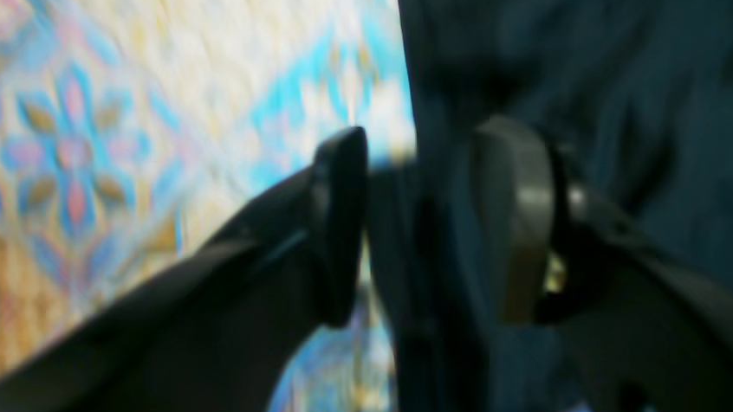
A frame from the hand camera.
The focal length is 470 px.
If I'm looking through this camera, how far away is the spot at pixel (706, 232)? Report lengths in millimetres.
192 millimetres.

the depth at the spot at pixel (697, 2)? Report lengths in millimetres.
193 millimetres.

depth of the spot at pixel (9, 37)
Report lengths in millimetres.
237 millimetres.

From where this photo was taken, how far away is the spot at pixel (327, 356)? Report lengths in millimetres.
215 millimetres.

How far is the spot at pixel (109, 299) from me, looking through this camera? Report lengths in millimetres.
226 millimetres.

